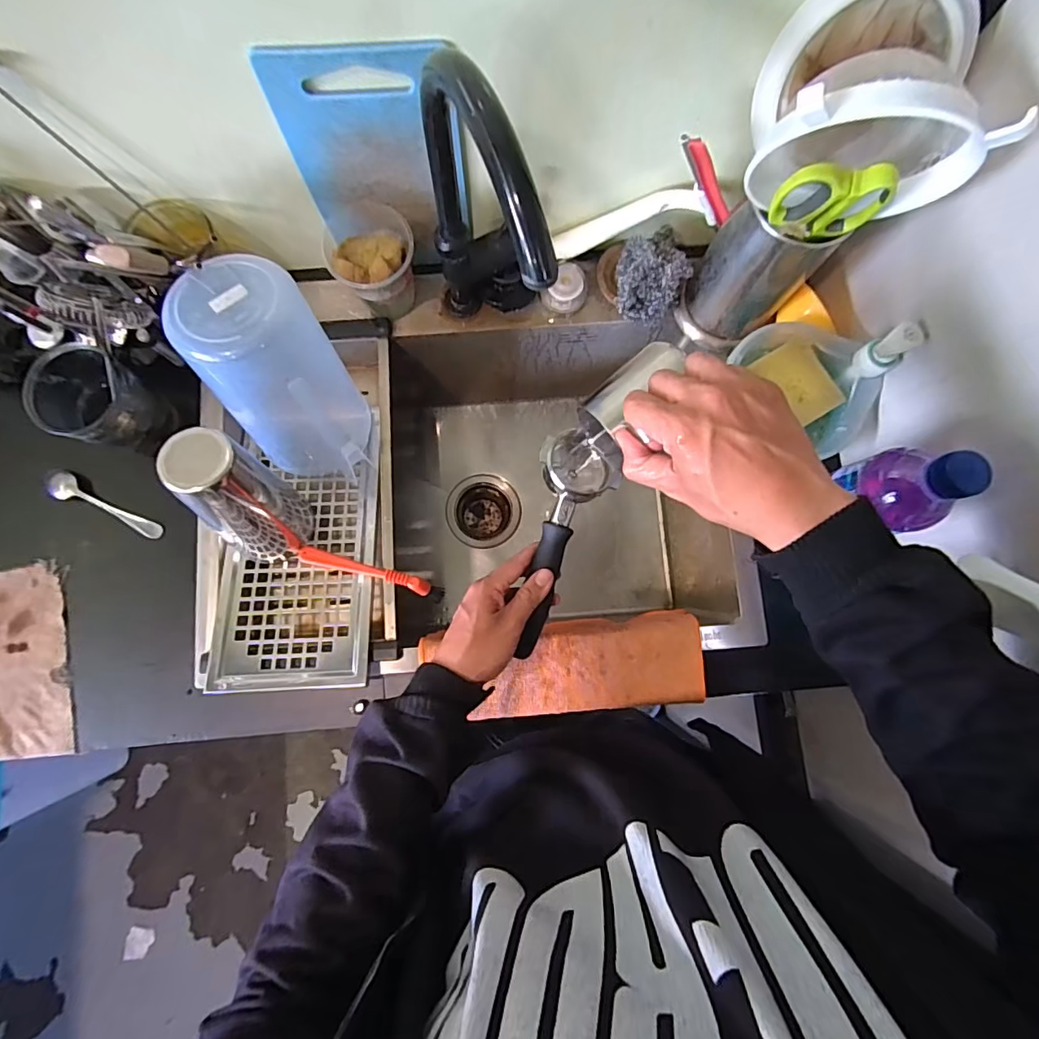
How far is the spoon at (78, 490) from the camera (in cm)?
55.7
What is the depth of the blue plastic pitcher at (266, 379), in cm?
51.3
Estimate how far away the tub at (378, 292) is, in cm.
54.6
